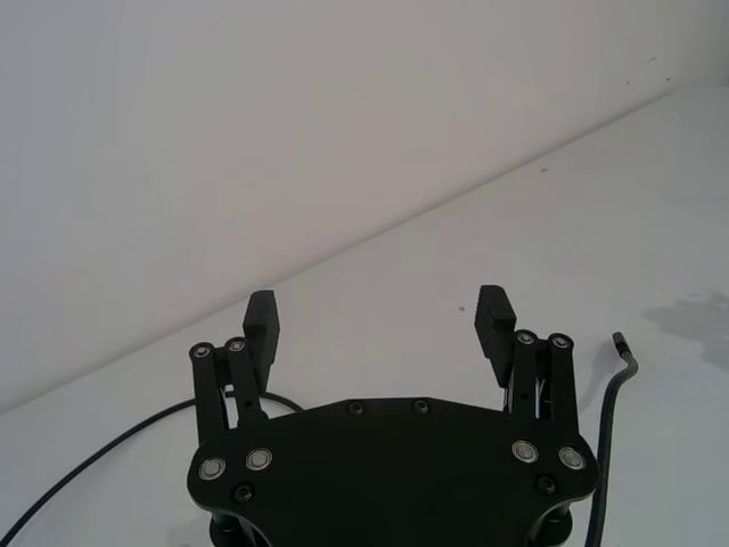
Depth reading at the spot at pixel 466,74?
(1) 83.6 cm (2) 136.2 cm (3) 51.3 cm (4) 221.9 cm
3
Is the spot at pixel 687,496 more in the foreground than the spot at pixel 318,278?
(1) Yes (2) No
1
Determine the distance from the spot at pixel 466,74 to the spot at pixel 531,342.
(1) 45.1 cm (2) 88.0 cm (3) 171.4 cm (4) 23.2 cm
1
